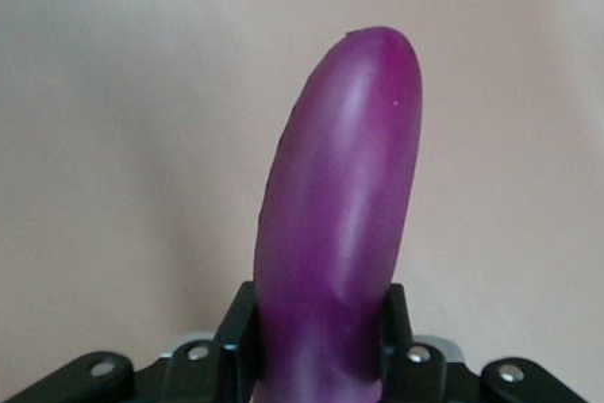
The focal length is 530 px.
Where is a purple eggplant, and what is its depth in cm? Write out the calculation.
Pixel: (337, 198)
Edge pixels: (259, 231), (398, 252)
Size in the image = sqrt((398 - 259)**2 + (252 - 231)**2) = 141 px
Physical size ~ 3.6 cm
Depth = focal length * physical size / size in the image = 530 * 3.6 / 141 = 13.5 cm
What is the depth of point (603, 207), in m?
0.383
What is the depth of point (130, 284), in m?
0.326
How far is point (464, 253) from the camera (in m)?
0.363
